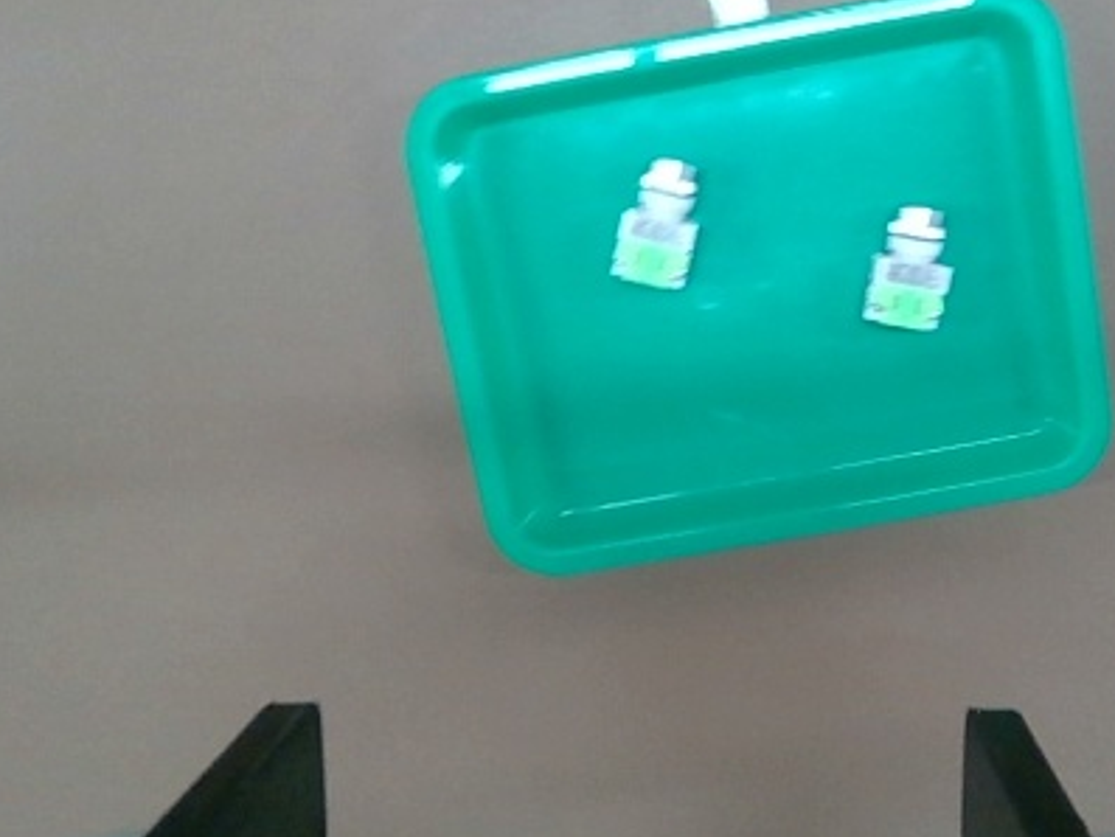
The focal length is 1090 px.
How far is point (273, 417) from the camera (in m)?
0.595
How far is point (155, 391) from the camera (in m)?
0.593
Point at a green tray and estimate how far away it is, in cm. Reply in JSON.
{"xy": [728, 408], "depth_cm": 59.2}
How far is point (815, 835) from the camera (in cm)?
63.3
